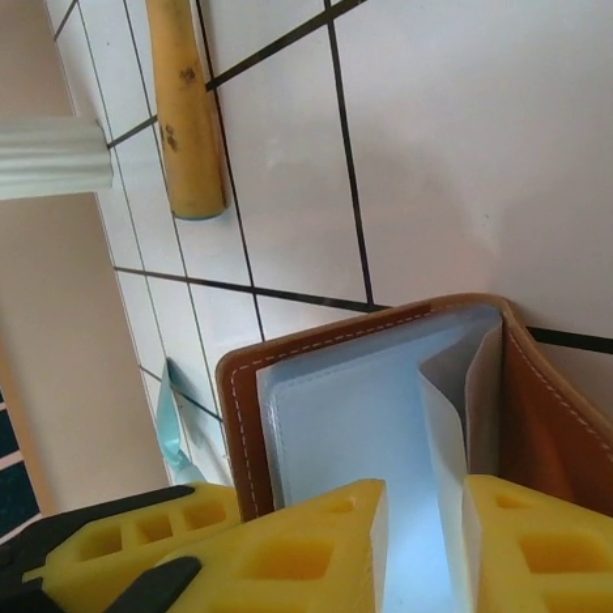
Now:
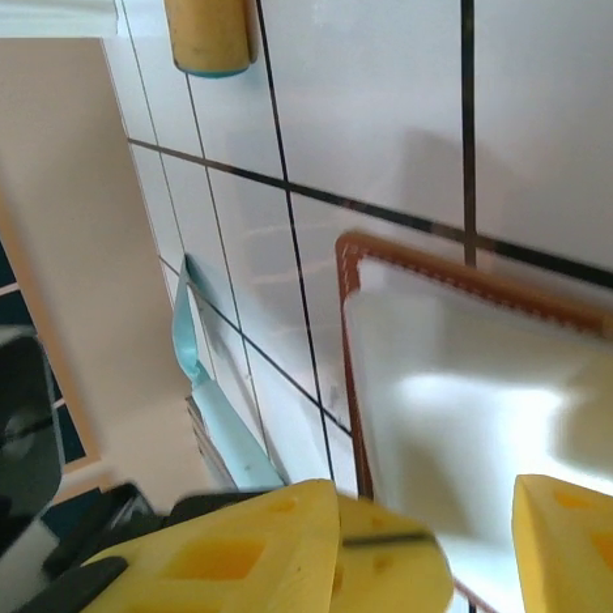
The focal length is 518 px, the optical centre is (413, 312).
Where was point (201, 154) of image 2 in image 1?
[184, 274]
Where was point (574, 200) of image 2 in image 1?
[419, 276]
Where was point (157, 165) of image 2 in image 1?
[142, 286]
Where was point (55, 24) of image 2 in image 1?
[64, 185]
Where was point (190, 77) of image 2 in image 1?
[179, 219]
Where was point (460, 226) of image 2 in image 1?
[366, 300]
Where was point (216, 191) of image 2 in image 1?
[196, 302]
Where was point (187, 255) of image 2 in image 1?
[168, 359]
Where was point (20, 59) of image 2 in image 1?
[24, 211]
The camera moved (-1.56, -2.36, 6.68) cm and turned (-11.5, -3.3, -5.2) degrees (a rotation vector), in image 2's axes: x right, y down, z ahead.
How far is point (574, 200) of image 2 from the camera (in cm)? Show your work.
In image 1: (419, 276)
Lens distortion: small
Corrected for the turn = (419, 276) rotated by (11.5, 3.3, 5.2) degrees = (458, 171)
Disparity in x = 458 - 574 = -116 px
Pixels from centre = 458 - 413 = 45 px
Depth = (focal length × move right - pixels from centre × move ahead) / disparity = (518 × (-1.56) - 45 × 6.68) / (-116) = (-808.08 - 300.6) / (-116) = -1108.68 / (-116) = 9.6 cm
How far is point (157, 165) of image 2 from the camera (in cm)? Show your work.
In image 1: (142, 286)
Lens distortion: small
Corrected for the turn = (142, 286) rotated by (11.5, 3.3, 5.2) degrees = (178, 158)
Disparity in x = 178 - 157 = 21 px
Pixels from centre = 178 - 413 = -235 px
Depth = (focal length × move right - pixels from centre × move ahead) / disparity = (518 × (-1.56) - (-235) × 6.68) / 21 = (-808.08 - (-1569.8)) / 21 = 761.72 / 21 = 36.3 cm
